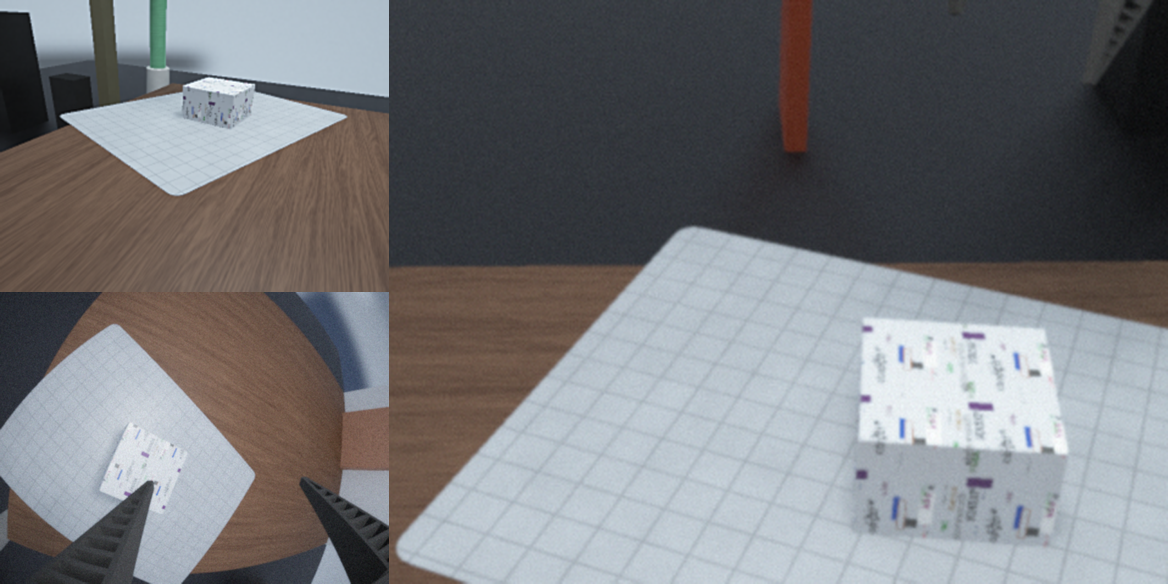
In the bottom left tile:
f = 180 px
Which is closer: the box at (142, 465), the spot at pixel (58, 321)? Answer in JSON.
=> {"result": "box at (142, 465)"}
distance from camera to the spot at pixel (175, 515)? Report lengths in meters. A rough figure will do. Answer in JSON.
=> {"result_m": 0.40}
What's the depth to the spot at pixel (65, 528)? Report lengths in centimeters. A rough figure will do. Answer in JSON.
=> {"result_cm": 28}
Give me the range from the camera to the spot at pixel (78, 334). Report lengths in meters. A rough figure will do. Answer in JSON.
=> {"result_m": 0.30}
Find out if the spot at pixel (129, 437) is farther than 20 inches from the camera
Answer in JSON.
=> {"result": false}
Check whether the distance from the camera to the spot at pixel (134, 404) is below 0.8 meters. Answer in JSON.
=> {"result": true}
